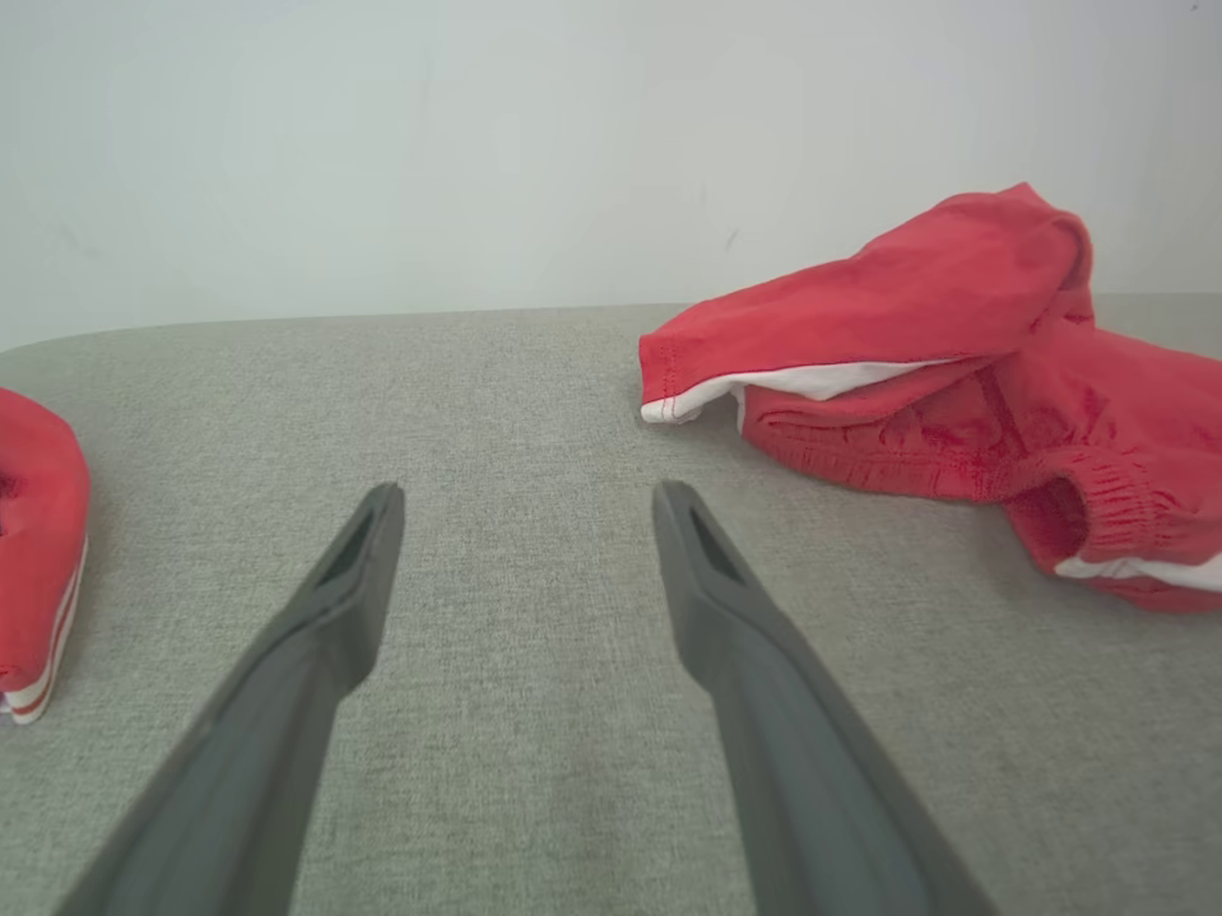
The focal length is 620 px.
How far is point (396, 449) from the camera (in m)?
0.27
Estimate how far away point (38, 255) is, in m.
0.56
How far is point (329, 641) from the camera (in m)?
0.08
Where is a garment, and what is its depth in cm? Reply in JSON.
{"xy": [924, 372], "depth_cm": 21.2}
